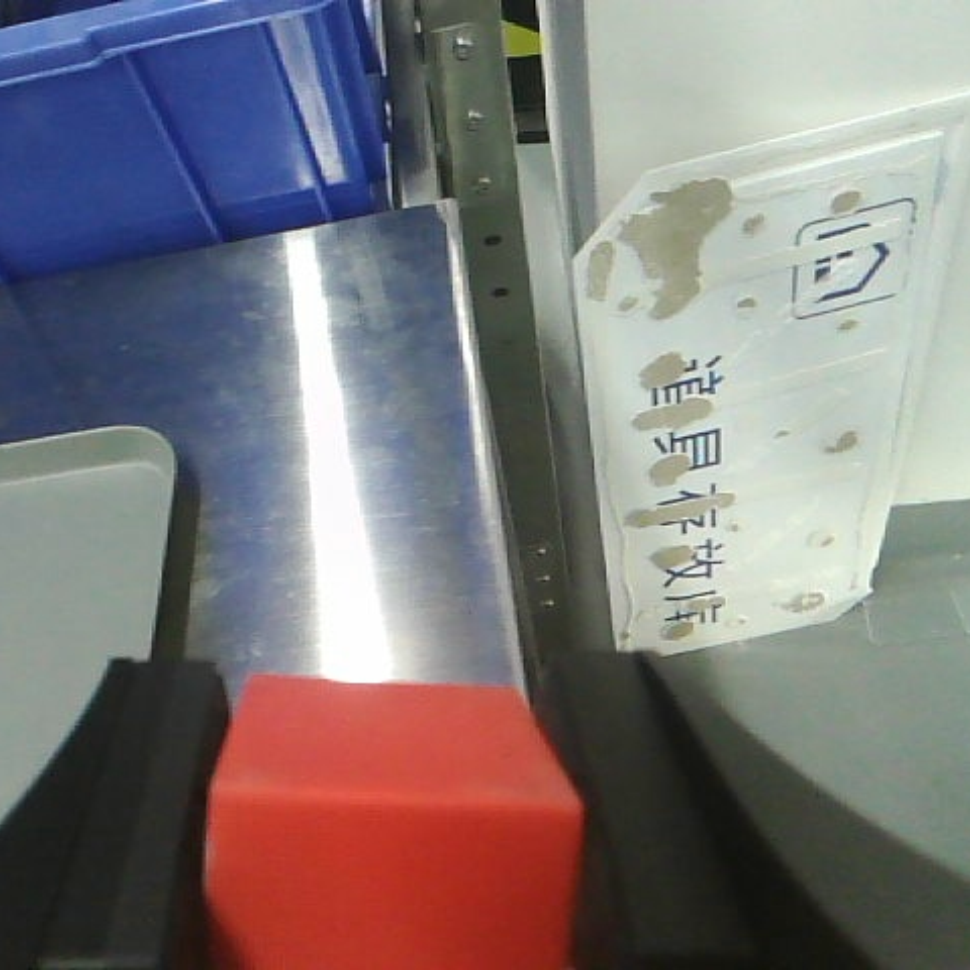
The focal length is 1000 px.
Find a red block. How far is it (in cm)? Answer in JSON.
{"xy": [391, 837], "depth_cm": 8.8}
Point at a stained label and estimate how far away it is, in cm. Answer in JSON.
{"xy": [746, 405], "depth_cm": 94.7}
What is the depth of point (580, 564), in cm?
118.2
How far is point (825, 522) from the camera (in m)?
1.082
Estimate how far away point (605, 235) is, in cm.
80.5
